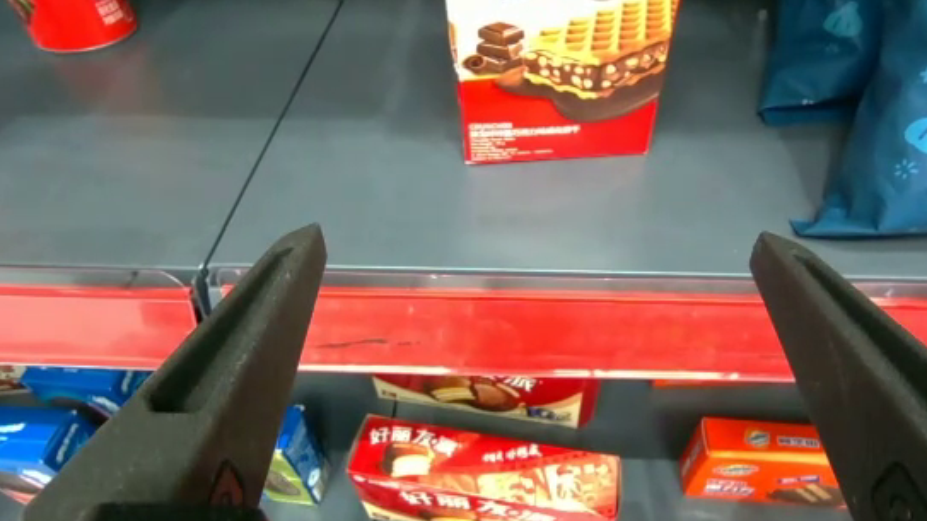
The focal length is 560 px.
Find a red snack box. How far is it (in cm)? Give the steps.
Location: (526, 494)
Edges: (349, 464), (616, 510)
Span in pixels = sqrt((616 - 349)^2 + (510 - 464)^2) = 271 px
Real span: about 24.3 cm
Depth = focal length * real span / span in pixels = 560 * 24.3 / 271 = 50.2 cm
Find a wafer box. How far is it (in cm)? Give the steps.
Location: (560, 17)
Edges: (454, 59), (668, 59)
Span in pixels = 668 - 454 = 214 px
Real span: about 10.0 cm
Depth = focal length * real span / span in pixels = 560 * 10.0 / 214 = 26.2 cm
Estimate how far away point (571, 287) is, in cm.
24.3
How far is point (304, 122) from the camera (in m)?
0.328
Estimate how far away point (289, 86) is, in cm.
35.5
